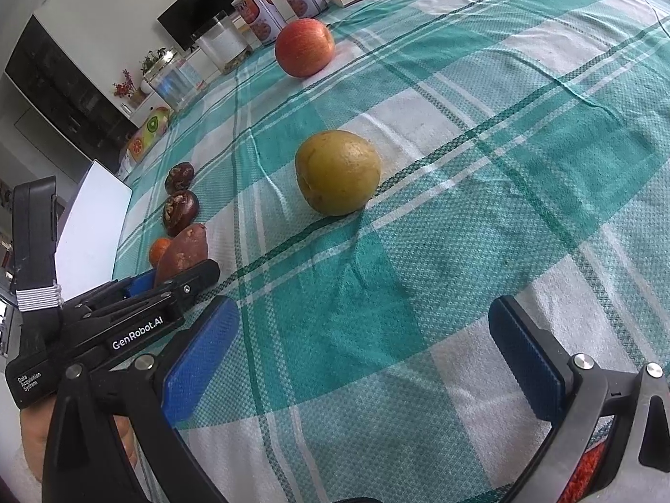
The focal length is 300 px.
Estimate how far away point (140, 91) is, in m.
2.216
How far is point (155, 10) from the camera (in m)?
1.774
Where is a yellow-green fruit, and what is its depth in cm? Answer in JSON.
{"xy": [336, 171], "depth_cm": 15.0}
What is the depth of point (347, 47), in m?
0.313
